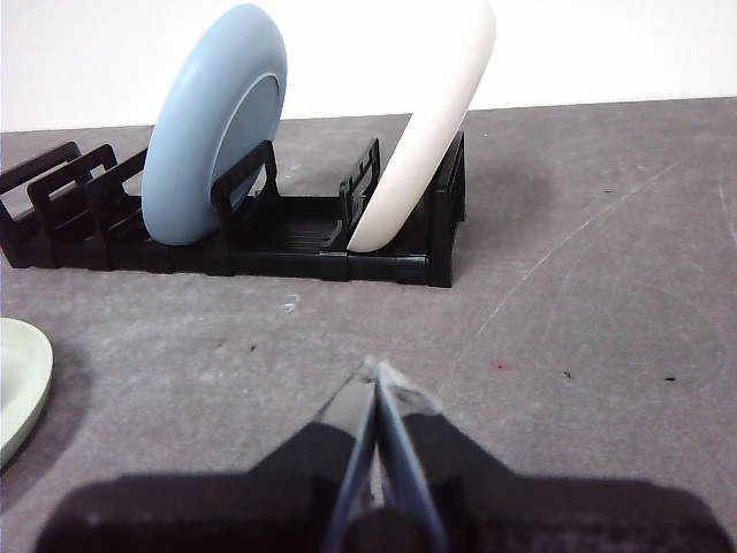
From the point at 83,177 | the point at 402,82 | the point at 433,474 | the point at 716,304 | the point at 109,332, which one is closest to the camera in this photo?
the point at 433,474

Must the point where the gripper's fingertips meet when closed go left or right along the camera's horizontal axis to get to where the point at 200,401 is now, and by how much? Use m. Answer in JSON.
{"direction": "left", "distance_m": 0.104}

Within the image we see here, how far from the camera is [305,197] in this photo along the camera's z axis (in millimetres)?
493

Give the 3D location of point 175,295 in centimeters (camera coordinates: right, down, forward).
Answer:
(-15.8, 1.6, 40.6)

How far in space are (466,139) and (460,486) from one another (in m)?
0.613

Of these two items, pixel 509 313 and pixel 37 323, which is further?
pixel 37 323

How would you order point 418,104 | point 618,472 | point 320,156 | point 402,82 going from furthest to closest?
point 402,82
point 320,156
point 418,104
point 618,472

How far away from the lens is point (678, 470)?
0.237 m

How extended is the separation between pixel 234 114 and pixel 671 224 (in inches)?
13.70

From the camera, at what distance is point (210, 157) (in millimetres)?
358

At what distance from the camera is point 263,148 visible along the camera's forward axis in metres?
0.456

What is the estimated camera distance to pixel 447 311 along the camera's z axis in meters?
0.355

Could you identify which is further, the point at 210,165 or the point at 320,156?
the point at 320,156

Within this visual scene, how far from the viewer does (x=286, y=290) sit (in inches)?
15.61

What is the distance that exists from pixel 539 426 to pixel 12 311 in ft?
1.313

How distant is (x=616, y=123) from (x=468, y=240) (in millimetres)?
323

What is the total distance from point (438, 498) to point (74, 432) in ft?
0.963

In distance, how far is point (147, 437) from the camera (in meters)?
0.287

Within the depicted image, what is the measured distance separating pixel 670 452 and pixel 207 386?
25.2 centimetres

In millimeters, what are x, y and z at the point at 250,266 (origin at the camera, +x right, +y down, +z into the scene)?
(-103, -6, 418)

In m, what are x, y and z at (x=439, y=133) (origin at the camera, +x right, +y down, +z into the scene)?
(0.035, -0.080, 0.292)

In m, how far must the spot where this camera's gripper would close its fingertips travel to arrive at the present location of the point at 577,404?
0.182

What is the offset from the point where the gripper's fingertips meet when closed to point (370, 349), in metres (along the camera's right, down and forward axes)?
(-0.005, 0.022, 0.197)

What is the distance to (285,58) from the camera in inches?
16.47

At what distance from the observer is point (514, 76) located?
2.322ft

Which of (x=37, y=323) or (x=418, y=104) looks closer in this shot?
(x=418, y=104)

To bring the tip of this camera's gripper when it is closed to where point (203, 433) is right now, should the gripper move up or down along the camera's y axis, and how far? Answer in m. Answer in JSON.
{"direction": "down", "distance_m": 0.061}
